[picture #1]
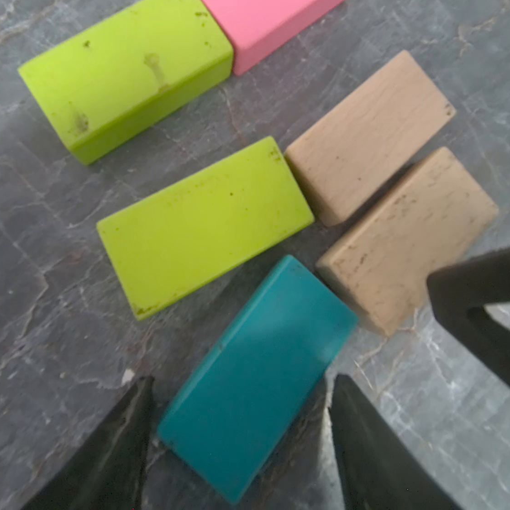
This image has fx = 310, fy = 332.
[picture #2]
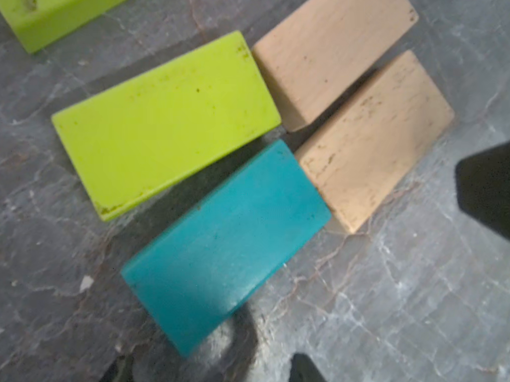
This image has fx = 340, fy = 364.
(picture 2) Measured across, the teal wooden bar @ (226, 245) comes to 3.0 centimeters.
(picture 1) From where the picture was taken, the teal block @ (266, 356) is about 9.0 centimeters away.
